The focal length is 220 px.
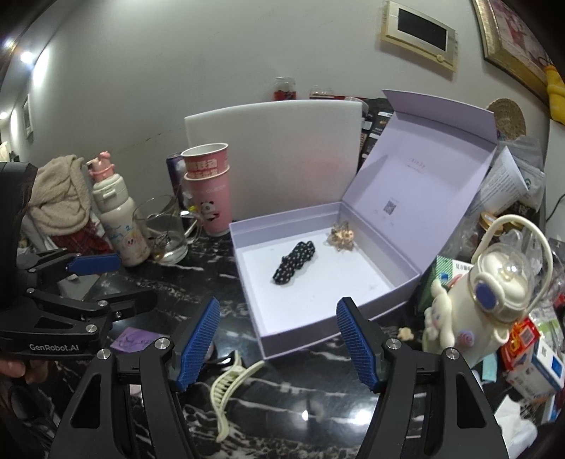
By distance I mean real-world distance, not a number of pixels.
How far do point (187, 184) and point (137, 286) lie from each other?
209 millimetres

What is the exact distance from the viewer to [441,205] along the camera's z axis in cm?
23.3

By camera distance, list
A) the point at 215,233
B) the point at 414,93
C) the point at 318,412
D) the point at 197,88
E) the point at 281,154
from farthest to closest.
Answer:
the point at 197,88
the point at 215,233
the point at 281,154
the point at 414,93
the point at 318,412

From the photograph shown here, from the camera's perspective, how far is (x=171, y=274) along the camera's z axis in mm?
354

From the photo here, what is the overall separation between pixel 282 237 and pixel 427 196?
0.268m

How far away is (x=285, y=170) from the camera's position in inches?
15.39

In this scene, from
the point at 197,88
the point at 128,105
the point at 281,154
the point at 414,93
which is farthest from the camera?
the point at 128,105

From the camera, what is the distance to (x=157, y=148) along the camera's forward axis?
0.669 metres

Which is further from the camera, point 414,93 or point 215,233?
point 215,233

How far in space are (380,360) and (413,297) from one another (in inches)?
10.70

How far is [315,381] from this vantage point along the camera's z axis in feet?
0.678

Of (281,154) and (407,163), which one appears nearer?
(407,163)

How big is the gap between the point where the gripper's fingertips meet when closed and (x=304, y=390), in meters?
0.148

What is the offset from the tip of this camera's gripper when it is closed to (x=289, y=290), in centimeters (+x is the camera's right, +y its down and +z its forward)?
(1.4, 3.6, 18.5)

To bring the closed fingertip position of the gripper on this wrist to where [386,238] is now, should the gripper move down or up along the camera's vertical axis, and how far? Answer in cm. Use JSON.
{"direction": "up", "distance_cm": 4.0}

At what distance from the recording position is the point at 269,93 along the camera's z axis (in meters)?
0.501

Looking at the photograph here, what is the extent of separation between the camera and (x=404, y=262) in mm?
273

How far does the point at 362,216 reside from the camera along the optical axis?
1.177 feet

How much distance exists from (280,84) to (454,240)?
1.693ft

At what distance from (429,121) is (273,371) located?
0.439 metres

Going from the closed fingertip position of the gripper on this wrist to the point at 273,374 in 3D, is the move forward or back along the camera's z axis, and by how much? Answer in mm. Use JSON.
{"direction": "forward", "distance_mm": 88}

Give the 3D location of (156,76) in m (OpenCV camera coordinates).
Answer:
(-0.417, -0.564, 0.493)

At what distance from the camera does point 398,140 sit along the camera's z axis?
314 mm

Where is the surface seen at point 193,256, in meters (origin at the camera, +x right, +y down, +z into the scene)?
(-0.162, 0.030, 0.391)

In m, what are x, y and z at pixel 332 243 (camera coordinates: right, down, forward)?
(0.099, 0.005, 0.391)

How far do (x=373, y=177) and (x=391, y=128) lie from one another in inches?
4.28
